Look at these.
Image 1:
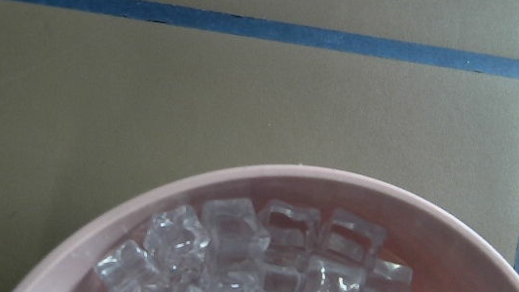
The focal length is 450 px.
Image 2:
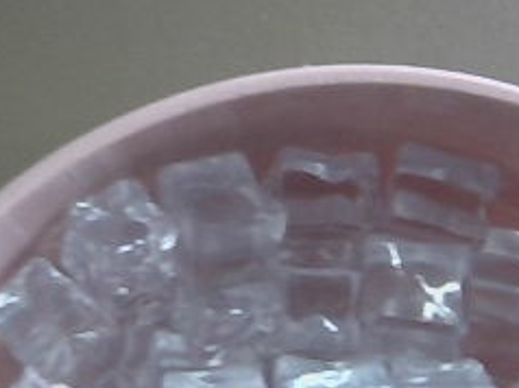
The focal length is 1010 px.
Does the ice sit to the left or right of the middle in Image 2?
left

